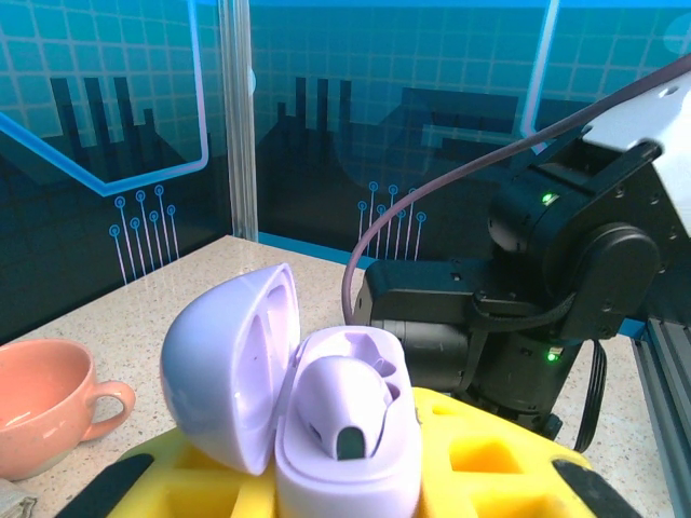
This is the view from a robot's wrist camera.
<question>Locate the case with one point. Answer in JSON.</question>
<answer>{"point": [346, 464]}</answer>
